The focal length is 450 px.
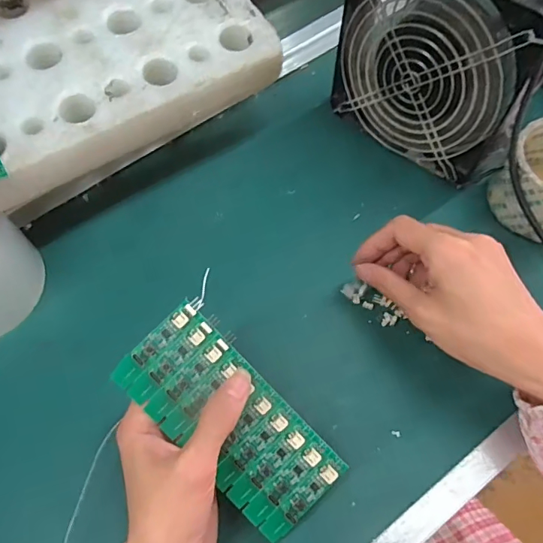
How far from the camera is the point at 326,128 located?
450mm

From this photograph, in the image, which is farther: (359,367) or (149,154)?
(149,154)

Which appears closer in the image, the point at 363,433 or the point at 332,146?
the point at 363,433

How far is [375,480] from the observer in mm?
294

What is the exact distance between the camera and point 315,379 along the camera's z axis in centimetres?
33.0

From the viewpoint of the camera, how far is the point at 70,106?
1.093 ft

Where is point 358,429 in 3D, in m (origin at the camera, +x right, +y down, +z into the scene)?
(0.060, 0.111, 0.311)

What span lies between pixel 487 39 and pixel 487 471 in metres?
0.282

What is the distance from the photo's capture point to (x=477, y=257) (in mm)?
273

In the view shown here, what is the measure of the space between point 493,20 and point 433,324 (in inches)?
7.82

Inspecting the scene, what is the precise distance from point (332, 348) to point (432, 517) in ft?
0.418

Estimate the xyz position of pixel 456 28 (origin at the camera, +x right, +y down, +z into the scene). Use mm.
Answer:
(124, -164, 327)

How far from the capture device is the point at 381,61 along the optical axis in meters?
0.379

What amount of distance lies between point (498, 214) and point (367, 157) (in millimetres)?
122

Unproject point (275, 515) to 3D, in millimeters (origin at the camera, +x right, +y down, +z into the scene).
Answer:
(2, 143, 252)

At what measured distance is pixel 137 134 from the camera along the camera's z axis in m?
0.336

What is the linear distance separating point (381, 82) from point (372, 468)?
0.303 m

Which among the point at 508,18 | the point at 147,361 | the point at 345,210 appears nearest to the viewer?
the point at 147,361

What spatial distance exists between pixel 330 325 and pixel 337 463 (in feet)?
0.376

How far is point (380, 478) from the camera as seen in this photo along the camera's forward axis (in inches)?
11.60

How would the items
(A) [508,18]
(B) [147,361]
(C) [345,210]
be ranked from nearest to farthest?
(B) [147,361] < (A) [508,18] < (C) [345,210]

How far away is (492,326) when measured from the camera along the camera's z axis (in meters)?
0.266

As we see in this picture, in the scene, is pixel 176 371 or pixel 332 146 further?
pixel 332 146
